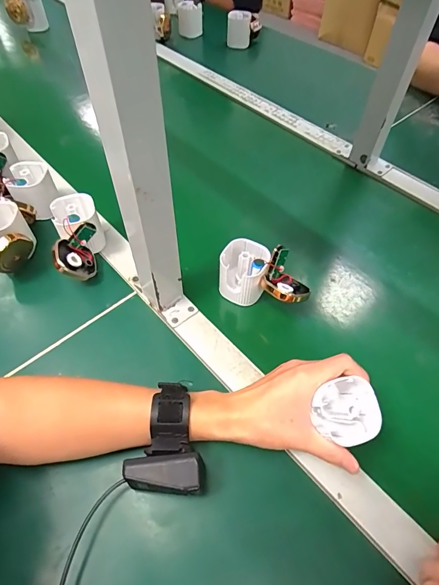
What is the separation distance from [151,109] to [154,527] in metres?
0.346

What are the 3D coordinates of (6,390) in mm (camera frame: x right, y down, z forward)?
(-187, 86, 317)

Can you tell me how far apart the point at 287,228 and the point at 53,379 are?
41.2 cm

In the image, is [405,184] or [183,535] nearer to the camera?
[183,535]

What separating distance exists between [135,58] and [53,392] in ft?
0.903

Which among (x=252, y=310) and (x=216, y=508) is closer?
(x=216, y=508)

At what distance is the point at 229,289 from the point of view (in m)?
0.448

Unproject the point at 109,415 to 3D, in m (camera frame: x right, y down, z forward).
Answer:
(-0.099, 0.111, 0.324)

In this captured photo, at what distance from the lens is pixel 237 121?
76.1 centimetres

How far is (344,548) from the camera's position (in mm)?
310

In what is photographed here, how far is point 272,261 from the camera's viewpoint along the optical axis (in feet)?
1.407

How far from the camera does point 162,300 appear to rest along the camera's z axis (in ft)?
1.458

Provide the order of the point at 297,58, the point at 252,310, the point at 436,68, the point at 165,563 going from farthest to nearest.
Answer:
the point at 297,58, the point at 436,68, the point at 252,310, the point at 165,563

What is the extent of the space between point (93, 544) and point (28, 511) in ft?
0.230

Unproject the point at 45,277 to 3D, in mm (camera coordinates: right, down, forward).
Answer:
(-232, -20, 481)

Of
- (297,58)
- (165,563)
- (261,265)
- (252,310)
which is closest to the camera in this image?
(165,563)

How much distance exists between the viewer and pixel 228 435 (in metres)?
0.326

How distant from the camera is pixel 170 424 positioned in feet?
1.057

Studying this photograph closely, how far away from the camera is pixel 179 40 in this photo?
39.67 inches

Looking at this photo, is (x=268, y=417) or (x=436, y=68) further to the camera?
(x=436, y=68)

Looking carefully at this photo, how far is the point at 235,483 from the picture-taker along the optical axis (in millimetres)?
339

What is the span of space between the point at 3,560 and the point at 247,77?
3.543ft

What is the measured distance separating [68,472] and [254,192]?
490 mm
